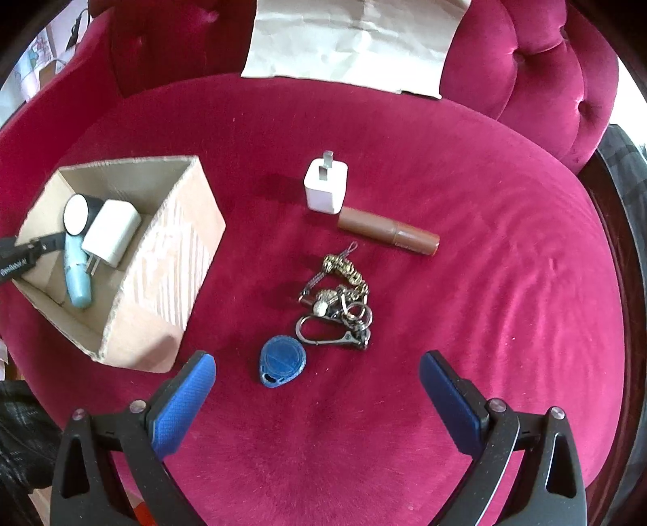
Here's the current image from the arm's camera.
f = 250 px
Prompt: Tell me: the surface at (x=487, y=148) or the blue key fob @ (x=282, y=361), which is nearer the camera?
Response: the blue key fob @ (x=282, y=361)

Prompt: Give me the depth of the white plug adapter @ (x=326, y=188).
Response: 158mm

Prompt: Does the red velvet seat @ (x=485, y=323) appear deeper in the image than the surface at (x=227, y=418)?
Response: yes

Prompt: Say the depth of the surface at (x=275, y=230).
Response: 175mm

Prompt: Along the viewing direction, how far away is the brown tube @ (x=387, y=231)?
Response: 162mm

